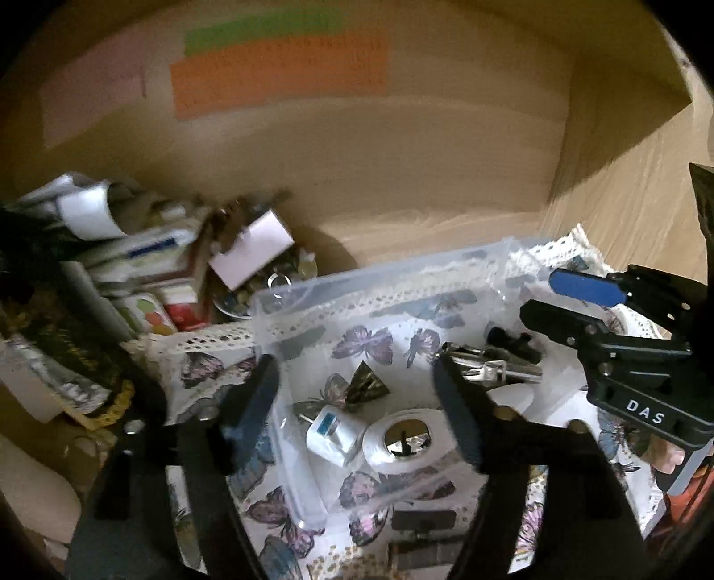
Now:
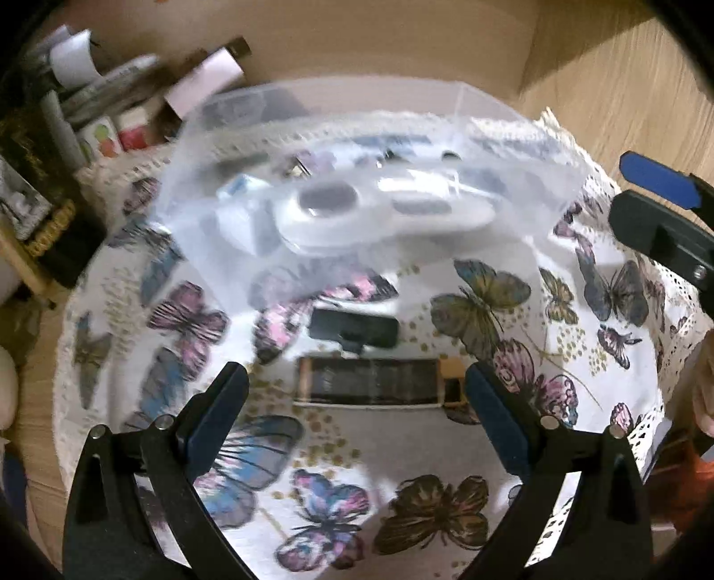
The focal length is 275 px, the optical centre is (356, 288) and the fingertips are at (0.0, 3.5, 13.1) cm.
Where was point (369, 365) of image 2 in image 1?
[436, 544]
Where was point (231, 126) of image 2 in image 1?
[289, 308]
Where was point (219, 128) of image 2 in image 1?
[278, 312]
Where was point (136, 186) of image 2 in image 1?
[192, 358]
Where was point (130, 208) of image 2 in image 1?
[189, 379]
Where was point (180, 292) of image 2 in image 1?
[276, 494]
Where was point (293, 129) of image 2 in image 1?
[348, 301]
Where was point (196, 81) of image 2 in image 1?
[244, 252]
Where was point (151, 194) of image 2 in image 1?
[210, 372]
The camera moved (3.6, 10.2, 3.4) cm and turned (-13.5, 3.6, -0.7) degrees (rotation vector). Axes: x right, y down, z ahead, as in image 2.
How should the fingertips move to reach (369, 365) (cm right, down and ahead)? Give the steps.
In image 1: (436, 544)
Lens distortion: too large to triangulate
Estimated depth: about 11.7 cm
Right of the camera = (x - centre x) * depth / focal length = (369 - 356) * 11.7 / 275 = 0.6 cm
Down from the camera = (y - centre y) * depth / focal length = (365 - 288) * 11.7 / 275 = 3.3 cm
From the fingertips = (right, down, depth) - fingertips = (0.6, 3.3, 11.7) - (0.0, 3.5, 13.1) = (0.6, -0.2, -1.4) cm
Would closing now pinch that exact spot? yes
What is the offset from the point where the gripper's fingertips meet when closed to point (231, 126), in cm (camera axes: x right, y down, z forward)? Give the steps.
In image 1: (289, 308)
Lens distortion: too large to triangulate
Estimated depth: about 18.4 cm
Right of the camera: about -10.5 cm
Down from the camera: about -13.7 cm
From the fingertips = (right, down, depth) - fingertips = (-10.5, -13.7, 18.4) - (0.0, 3.5, 13.1) = (-10.5, -17.2, 5.3) cm
Would closing now pinch that exact spot? no
